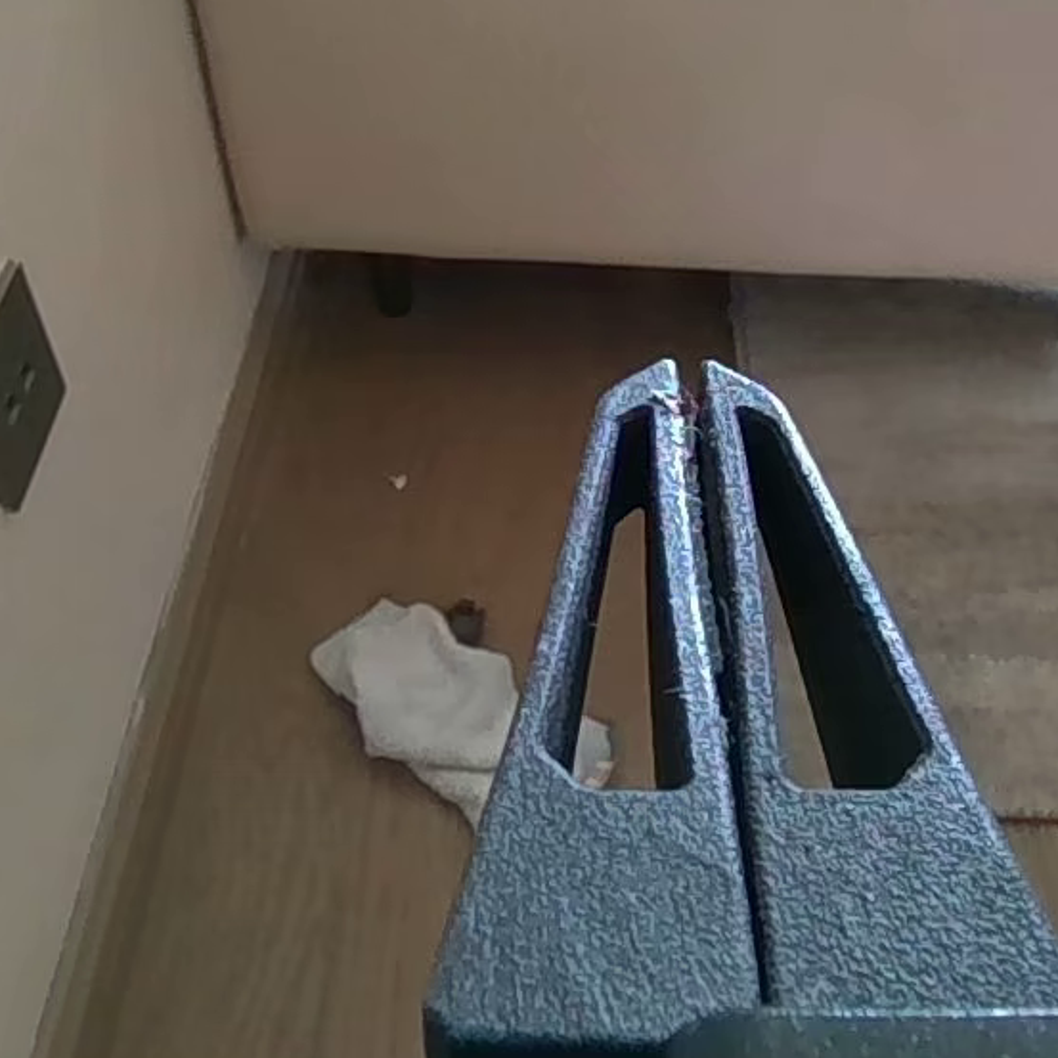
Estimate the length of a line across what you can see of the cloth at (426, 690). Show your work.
True size ≈ 9.3 cm
Opposite edges: (381, 756), (458, 644)
Size in pixels = sqrt((458 - 381)^2 + (756 - 644)^2) = 136 px
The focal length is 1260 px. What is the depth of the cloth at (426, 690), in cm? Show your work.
Depth = focal length * true size / size in pixels = 1260 * 9.3 / 136 = 86.2 cm
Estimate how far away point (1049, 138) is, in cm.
88.1
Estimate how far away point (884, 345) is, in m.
1.125
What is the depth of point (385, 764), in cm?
85.1
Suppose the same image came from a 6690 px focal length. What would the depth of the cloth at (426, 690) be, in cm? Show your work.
Depth = focal length * true size / size in pixels = 6690 * 9.3 / 136 = 457.5 cm
